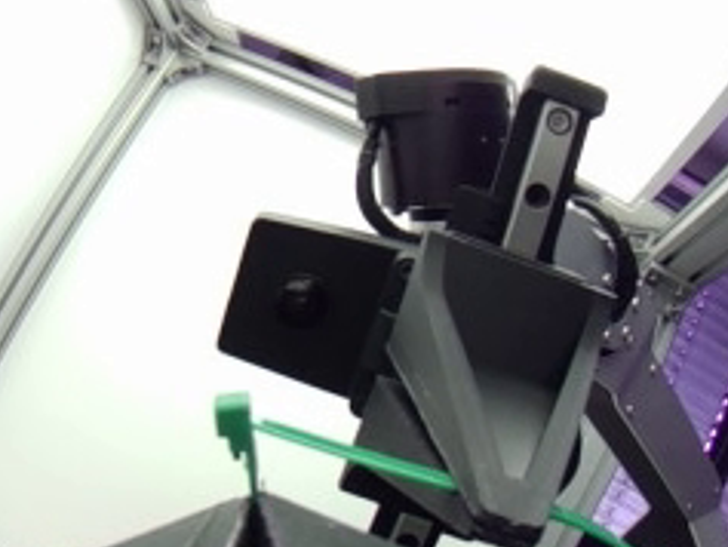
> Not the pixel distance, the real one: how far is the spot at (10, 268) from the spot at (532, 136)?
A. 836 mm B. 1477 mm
A
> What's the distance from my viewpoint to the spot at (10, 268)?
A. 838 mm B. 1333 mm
A
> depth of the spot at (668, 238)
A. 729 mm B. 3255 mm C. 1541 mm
A
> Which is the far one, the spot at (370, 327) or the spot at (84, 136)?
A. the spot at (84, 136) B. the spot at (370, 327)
A
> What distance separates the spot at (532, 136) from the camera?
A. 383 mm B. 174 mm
B
